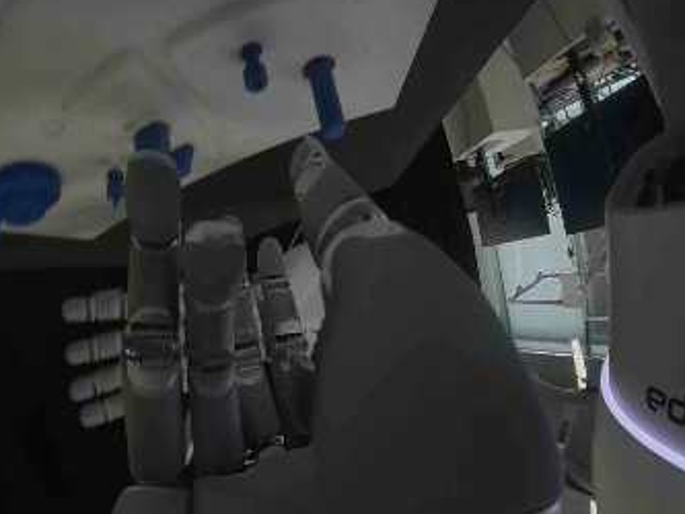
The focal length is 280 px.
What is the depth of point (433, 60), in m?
0.207
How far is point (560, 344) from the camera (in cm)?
316.6
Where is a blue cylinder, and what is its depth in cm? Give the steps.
Pixel: (319, 72)
Endpoints: (315, 58), (341, 136)
Size in the image = √((341 - 315)² + (136 - 58)²) = 82 px
Real size ≈ 4.7 cm
Depth = focal length · real size / size in the image = 280 · 4.7 / 82 = 16.0 cm
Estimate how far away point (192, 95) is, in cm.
14.6
